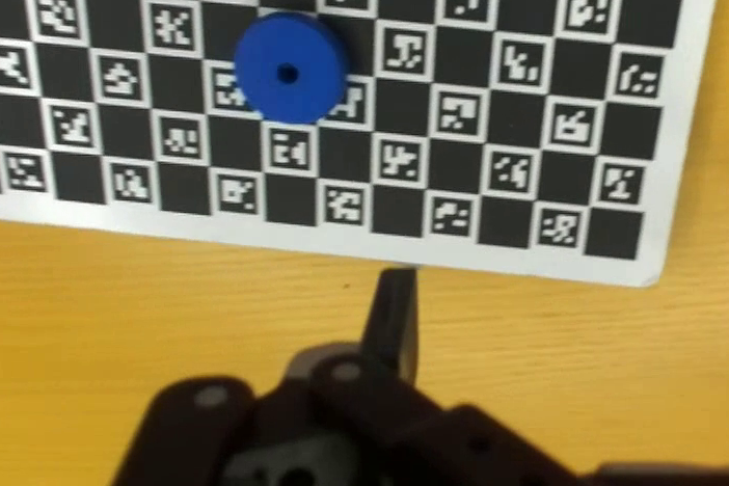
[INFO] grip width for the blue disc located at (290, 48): 1.5 inches.
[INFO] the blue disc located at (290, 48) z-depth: 9.9 inches.
